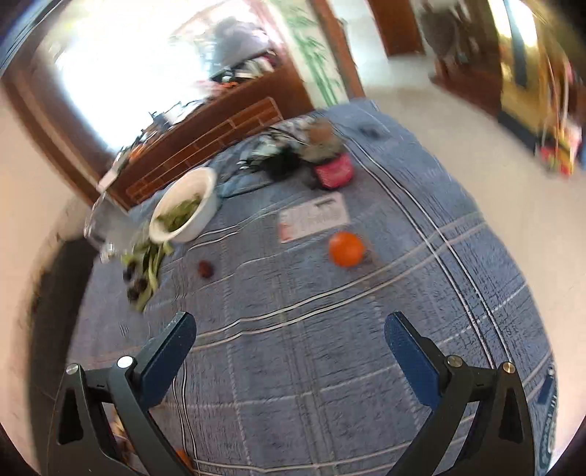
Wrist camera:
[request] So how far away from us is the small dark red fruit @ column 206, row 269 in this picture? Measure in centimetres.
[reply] Approximately 28.1 cm.
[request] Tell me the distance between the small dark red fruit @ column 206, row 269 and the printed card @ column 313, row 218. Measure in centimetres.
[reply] Approximately 15.3 cm.
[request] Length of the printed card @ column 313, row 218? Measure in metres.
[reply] Approximately 0.088 m.
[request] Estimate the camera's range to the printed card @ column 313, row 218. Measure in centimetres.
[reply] Approximately 26.9 cm.
